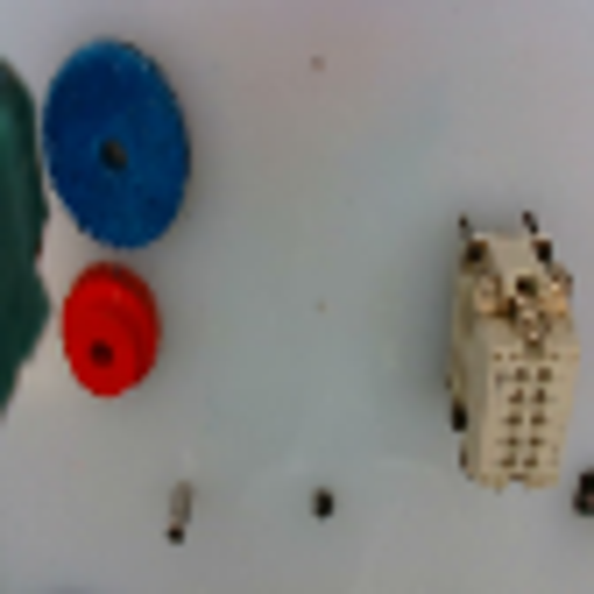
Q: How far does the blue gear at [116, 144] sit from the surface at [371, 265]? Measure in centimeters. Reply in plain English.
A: The distance is about 15.9 centimeters.
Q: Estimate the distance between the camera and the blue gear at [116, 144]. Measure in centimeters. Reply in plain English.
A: Around 28.1 centimeters.
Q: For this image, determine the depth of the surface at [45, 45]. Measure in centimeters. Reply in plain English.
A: 27.9 centimeters or so.
